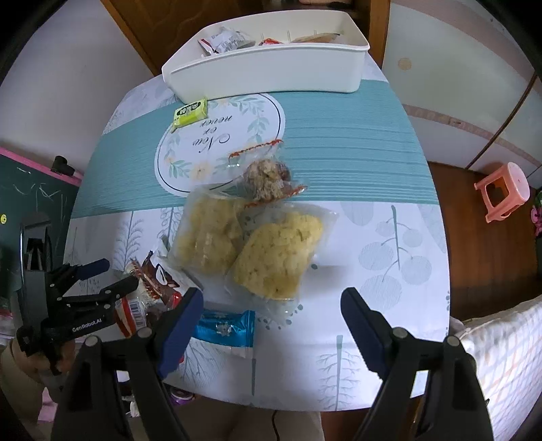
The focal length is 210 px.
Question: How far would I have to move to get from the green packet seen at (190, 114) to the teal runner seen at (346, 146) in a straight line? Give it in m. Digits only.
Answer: 0.230

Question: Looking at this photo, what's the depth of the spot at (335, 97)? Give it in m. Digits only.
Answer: 0.242

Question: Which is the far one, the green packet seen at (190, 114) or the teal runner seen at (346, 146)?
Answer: green packet

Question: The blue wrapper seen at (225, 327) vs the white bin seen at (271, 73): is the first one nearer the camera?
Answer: Yep

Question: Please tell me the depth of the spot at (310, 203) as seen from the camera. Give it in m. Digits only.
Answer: 0.206

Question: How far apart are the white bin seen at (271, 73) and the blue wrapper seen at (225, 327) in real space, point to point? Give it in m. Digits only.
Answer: 0.312

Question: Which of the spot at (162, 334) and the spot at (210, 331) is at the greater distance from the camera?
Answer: spot at (210, 331)

